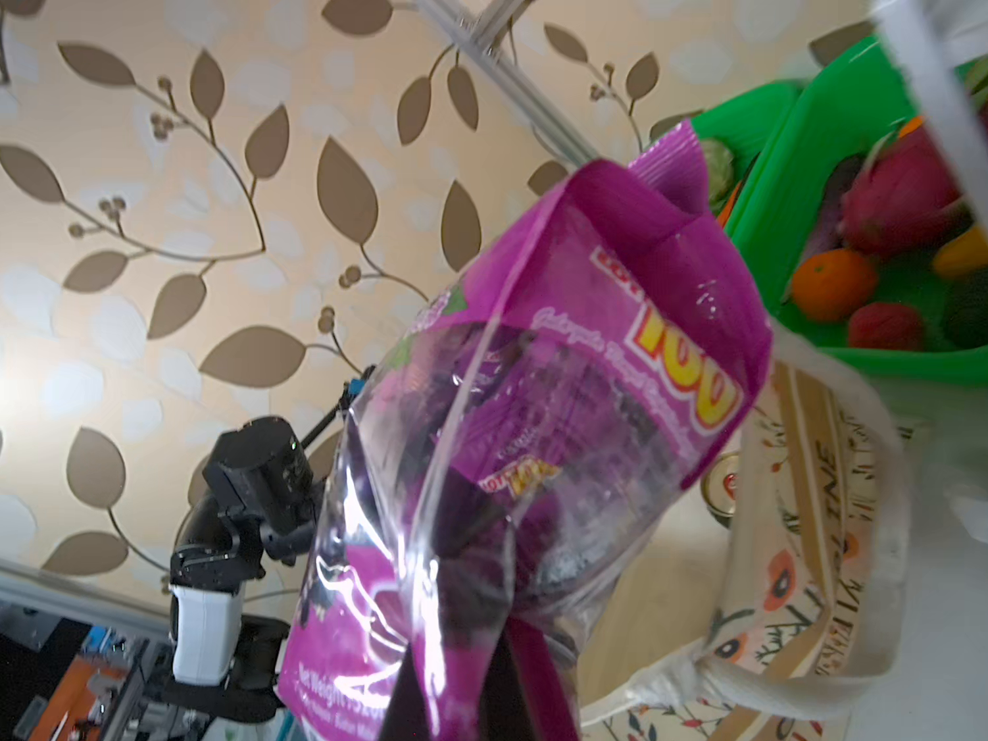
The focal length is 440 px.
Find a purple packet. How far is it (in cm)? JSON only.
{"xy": [563, 390], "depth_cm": 7.9}
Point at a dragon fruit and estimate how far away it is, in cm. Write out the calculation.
Position in the image: (900, 204)
Endpoints: (870, 157), (918, 247)
Size in the image = sqrt((918 - 870)^2 + (247 - 157)^2) = 102 px
Physical size: about 8.8 cm
Depth = focal length * physical size / size in the image = 440 * 8.8 / 102 = 38.0 cm
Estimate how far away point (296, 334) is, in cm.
72.6
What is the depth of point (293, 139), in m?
0.689
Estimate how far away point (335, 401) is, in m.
0.761
